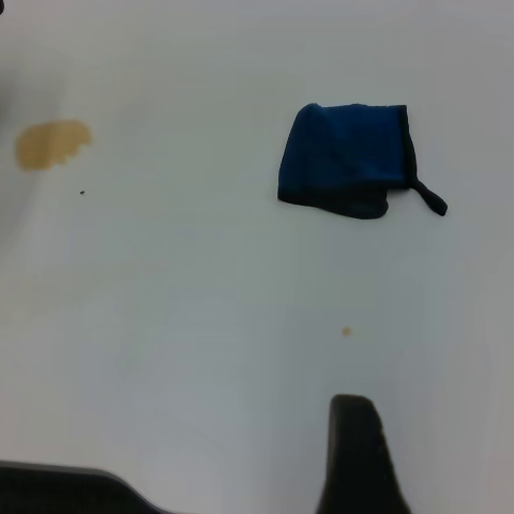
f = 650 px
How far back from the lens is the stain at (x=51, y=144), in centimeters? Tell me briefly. The camera is separated from the stain at (x=51, y=144) by 62.3cm.
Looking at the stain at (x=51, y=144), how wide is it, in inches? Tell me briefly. The real width of the stain at (x=51, y=144) is roughly 2.9in.
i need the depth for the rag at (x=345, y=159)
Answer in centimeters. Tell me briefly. The range from the camera to the rag at (x=345, y=159) is 60.0cm.
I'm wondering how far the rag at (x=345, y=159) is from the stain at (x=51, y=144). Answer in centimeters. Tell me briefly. The 3D distance between the stain at (x=51, y=144) and the rag at (x=345, y=159) comes to 27.7cm.
